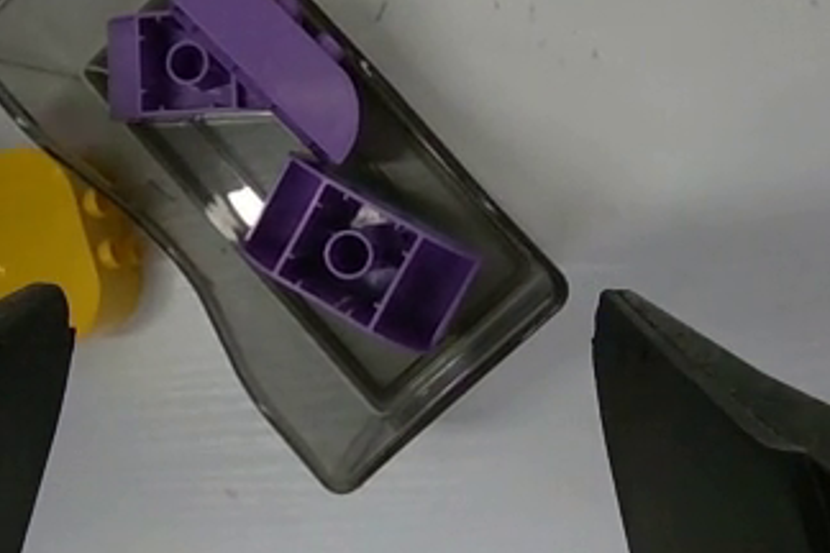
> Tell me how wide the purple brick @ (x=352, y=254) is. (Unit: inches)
Best guess: 1.2 inches.
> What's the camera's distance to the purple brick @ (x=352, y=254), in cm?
Roughly 27.9 centimetres from the viewpoint.
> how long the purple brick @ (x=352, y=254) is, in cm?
Around 6.3 centimetres long.
